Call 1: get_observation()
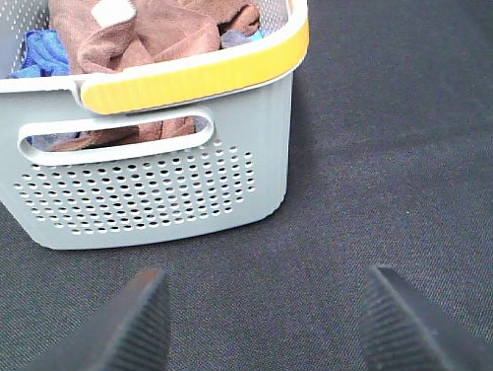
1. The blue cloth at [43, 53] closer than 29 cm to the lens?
Nope
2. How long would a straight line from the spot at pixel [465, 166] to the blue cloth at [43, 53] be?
Estimated: 42 cm.
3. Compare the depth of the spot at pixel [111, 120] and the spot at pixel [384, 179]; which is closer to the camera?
It's the spot at pixel [111, 120].
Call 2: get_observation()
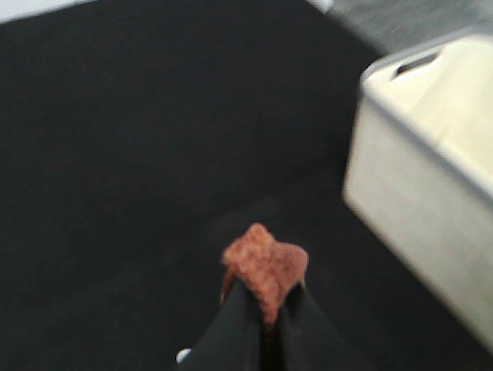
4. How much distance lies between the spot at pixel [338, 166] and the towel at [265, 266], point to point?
Close to 64 cm.
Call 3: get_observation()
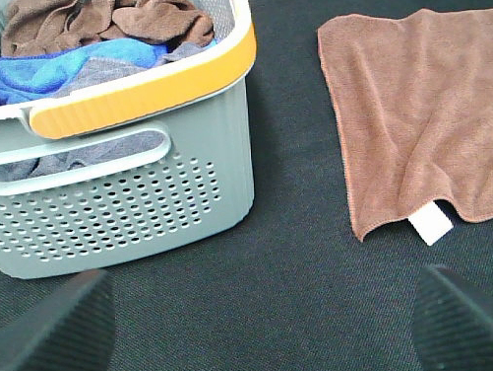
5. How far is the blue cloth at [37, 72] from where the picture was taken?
Estimated at 48 cm.
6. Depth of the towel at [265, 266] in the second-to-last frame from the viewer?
It's about 11 cm away.
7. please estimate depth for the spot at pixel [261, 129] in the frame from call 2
I'd say 78 cm.
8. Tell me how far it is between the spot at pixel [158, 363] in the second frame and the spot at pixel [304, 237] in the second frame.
Just about 24 cm.
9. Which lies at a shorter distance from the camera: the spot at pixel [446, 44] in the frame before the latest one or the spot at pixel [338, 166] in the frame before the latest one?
The spot at pixel [446, 44] in the frame before the latest one is nearer.
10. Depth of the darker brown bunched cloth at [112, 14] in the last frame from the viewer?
Roughly 55 cm.
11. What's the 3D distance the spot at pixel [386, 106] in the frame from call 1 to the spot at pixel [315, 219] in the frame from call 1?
About 17 cm.
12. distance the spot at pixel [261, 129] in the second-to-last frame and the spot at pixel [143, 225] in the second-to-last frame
That's roughly 25 cm.
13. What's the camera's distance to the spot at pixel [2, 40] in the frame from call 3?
I'd say 54 cm.
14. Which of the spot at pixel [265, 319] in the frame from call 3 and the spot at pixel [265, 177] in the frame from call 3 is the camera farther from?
The farther one is the spot at pixel [265, 177] in the frame from call 3.
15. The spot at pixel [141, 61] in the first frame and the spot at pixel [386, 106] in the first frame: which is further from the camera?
the spot at pixel [386, 106] in the first frame
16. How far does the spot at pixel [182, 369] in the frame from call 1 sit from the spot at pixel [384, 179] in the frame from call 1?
~24 cm
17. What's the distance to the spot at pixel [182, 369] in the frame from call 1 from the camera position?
Looks like 36 cm.
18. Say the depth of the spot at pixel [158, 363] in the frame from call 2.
Maybe 54 cm.
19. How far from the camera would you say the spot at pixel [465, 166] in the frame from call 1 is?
I'd estimate 46 cm.
